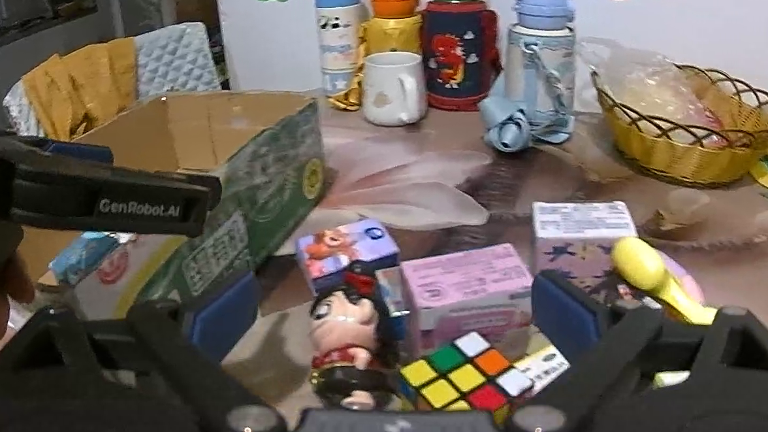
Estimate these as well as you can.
Q1. With pixel x growing to the right, is the x of the white ceramic mug minus the x of the yellow plastic toy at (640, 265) negative or positive?
A1. negative

Q2. Which half of the frame is the better place to drop a tool that must not touch the yellow plastic toy, right or left?
A2. left

Q3. Suppose we store range-from-camera for the yellow plastic toy and the white ceramic mug. Which gets the maximum of the two ranges, the yellow plastic toy or the white ceramic mug?
A3. the white ceramic mug

